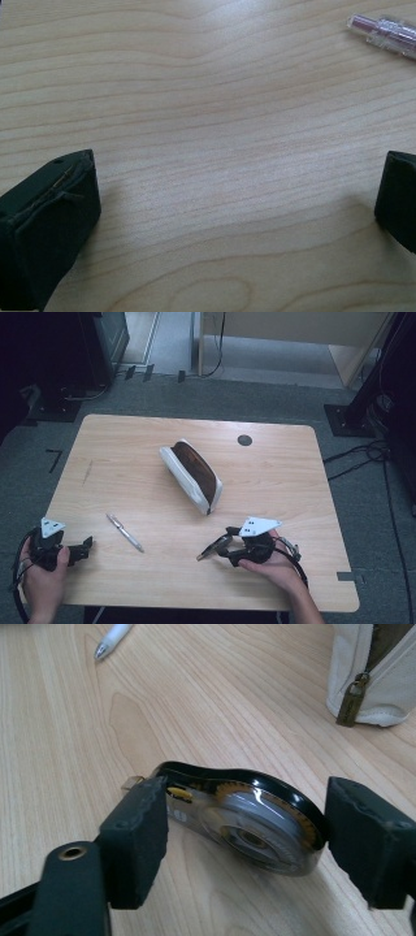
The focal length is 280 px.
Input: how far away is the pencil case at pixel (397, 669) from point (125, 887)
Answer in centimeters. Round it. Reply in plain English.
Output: Approximately 14 centimeters.
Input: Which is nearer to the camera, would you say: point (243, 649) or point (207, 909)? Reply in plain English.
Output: Point (207, 909) is in front.
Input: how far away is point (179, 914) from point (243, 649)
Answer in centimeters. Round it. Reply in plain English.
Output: It comes to 20 centimeters.
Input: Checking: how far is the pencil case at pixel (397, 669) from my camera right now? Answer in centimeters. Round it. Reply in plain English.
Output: Close to 13 centimeters.
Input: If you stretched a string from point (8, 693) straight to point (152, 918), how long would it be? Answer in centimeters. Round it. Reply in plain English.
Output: It's about 22 centimeters.
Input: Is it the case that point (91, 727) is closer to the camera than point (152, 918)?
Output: No.
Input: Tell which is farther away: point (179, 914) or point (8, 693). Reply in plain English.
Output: My answer is point (8, 693).
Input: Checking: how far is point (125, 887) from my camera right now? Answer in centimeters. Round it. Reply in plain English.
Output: I'd estimate 7 centimeters.
